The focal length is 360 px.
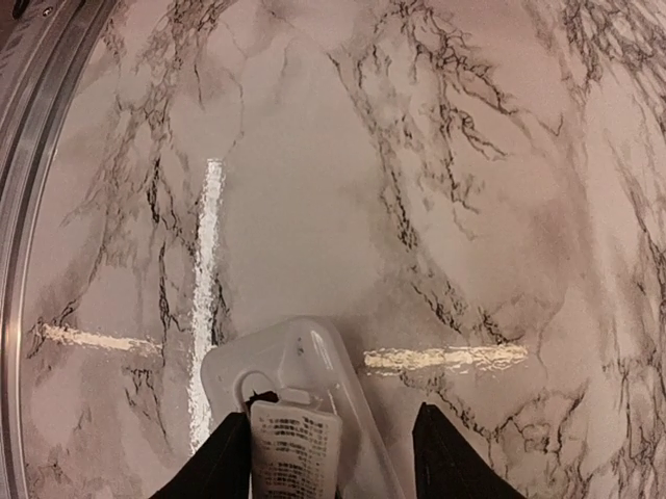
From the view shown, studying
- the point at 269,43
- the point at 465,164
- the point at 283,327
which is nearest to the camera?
the point at 283,327

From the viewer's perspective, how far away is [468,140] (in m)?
0.141

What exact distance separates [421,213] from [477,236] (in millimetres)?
24

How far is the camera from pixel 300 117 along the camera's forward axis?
0.146 meters

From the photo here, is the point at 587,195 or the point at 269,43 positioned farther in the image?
the point at 269,43

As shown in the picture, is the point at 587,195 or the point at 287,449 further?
the point at 587,195

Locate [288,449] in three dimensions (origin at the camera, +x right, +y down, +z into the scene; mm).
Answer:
(-10, 54, 85)

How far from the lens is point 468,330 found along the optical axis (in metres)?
0.122

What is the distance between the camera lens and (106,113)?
15.3 centimetres

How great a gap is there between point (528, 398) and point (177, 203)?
159 mm

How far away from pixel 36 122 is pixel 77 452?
181 mm

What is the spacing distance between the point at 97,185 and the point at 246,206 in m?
0.077

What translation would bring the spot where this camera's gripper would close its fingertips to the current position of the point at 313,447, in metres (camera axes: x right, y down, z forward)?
(-0.005, 0.002, -0.008)

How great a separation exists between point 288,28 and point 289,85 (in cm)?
4.1

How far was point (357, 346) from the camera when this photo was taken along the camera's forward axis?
0.398 ft

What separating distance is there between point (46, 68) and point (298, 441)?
0.862ft

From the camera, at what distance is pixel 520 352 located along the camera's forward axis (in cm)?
11.8

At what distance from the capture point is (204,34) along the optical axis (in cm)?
16.4

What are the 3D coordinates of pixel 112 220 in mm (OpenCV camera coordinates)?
(-92, -11, 138)

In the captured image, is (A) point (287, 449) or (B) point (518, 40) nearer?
(A) point (287, 449)

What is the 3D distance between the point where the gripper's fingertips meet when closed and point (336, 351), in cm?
2.6

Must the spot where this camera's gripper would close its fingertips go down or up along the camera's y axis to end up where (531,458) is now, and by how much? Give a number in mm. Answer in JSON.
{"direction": "down", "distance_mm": 31}

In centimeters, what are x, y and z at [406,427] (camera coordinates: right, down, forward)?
(2.9, 6.4, 11.4)

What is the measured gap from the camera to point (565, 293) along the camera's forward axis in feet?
0.403

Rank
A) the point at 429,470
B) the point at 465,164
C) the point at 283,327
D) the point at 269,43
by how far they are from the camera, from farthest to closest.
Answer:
the point at 269,43
the point at 465,164
the point at 283,327
the point at 429,470

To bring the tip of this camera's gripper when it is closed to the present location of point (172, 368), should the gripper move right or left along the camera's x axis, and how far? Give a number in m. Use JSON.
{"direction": "left", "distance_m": 0.060}

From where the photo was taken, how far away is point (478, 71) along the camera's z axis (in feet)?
0.495
